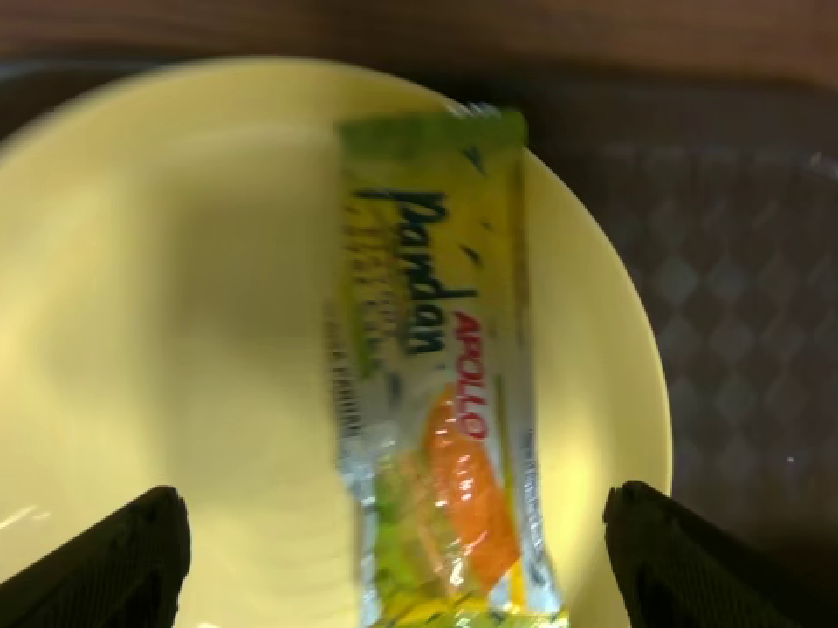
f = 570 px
**Question:** Give me the depth of the pale yellow plate seen at <93, 332>.
**Answer:** around 0.138 metres

**Question:** How far does the hand have to reach forward to get level with the green-and-orange snack wrapper seen at <432, 349>?
**Answer:** around 0.044 metres

**Question:** Are you pointing at the pale yellow plate seen at <93, 332> closely enough that the miss is under 0.04 metres? (Y/N)
**Answer:** N

**Question:** Could you tell me how far to the left or right the green-and-orange snack wrapper seen at <432, 349> is from the fingers?
**Answer:** right 0.010 metres

